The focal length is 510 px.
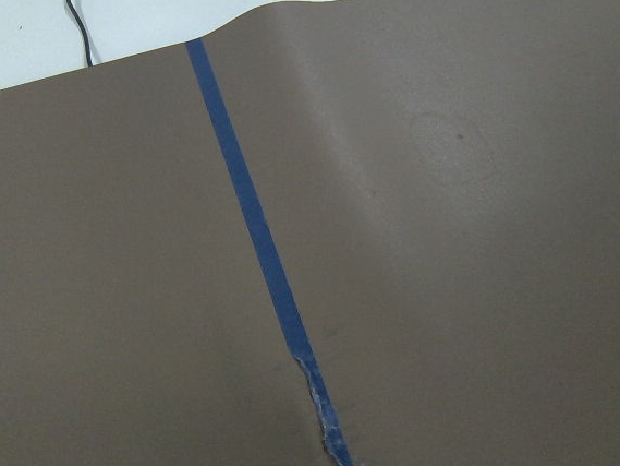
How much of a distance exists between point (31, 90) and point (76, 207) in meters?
0.086

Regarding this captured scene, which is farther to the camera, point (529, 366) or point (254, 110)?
point (254, 110)

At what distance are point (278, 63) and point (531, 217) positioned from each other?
167 millimetres

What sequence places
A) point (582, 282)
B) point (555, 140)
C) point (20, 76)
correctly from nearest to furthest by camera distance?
point (582, 282) < point (555, 140) < point (20, 76)

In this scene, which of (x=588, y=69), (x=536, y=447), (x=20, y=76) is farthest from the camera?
(x=20, y=76)

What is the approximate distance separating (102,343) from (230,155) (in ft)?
0.379

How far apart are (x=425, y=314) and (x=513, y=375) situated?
4.7cm

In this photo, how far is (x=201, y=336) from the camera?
0.238 meters

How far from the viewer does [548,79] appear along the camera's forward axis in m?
0.301

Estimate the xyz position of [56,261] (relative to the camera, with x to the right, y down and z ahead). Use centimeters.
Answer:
(-12.7, 1.4, 25.3)

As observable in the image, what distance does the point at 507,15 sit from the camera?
321mm

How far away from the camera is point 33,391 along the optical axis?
0.227 meters

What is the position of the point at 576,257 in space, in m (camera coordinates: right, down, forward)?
(0.134, 0.012, 0.255)

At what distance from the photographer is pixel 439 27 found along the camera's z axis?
31.6 centimetres

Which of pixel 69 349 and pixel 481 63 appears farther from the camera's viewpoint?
pixel 481 63

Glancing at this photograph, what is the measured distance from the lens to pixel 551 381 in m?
0.230

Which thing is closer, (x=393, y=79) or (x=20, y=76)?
(x=393, y=79)

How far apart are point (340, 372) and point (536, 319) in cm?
9.7

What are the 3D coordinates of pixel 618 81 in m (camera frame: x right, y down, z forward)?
(0.182, -0.090, 0.301)

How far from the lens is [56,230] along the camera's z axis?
0.259m

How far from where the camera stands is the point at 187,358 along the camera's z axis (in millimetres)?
234

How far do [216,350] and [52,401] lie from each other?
0.247ft

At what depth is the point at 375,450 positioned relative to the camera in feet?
0.714
